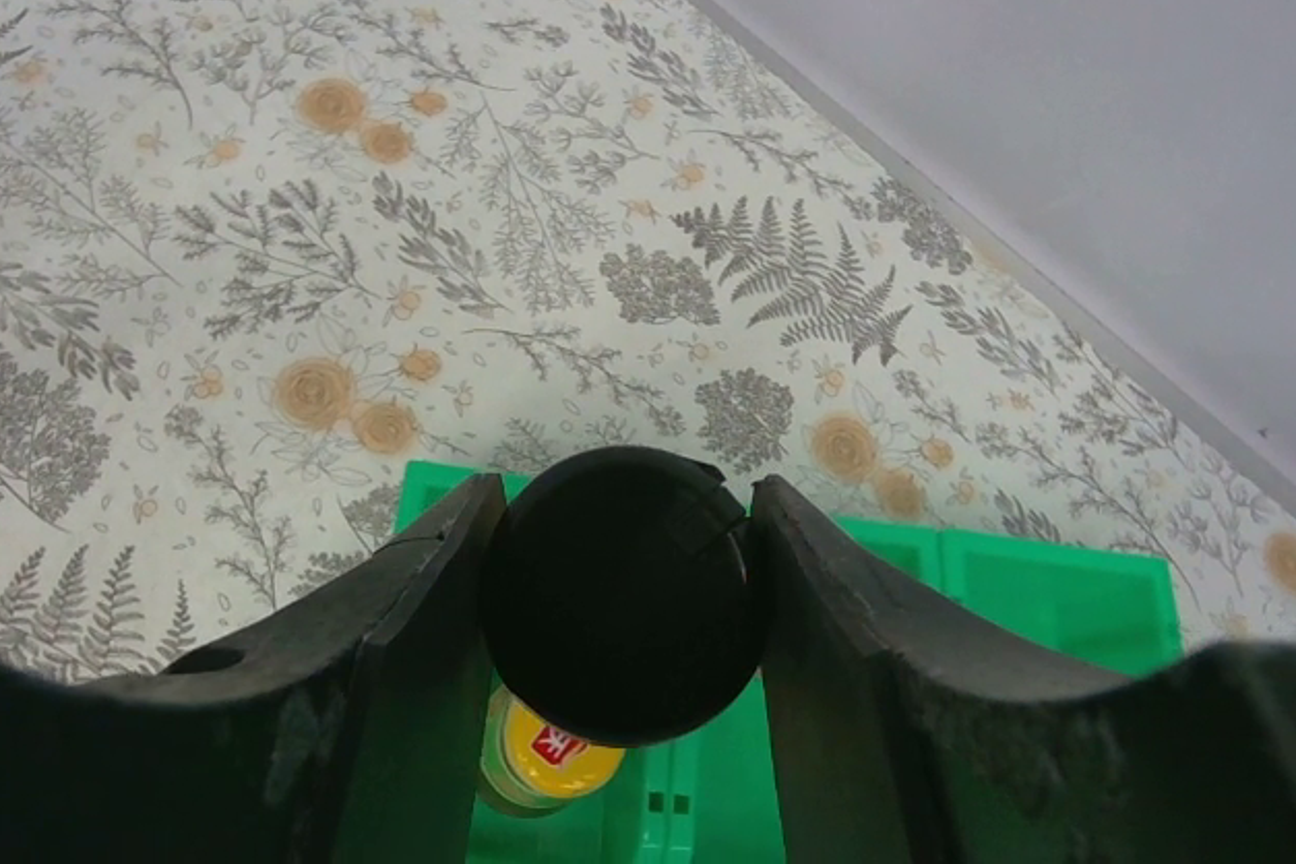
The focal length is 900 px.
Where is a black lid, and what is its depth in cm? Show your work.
Pixel: (625, 614)
Edge pixels: (586, 454), (654, 740)
Apparent span = √((654 - 586)² + (740 - 454)²) = 294 px
True span ≈ 3.9 cm
Depth = focal length · true span / apparent span = 900 · 3.9 / 294 = 11.9 cm
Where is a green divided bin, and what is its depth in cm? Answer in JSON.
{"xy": [685, 811], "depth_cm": 34.3}
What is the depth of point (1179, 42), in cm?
44.4
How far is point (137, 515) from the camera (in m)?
0.418
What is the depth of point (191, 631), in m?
0.403
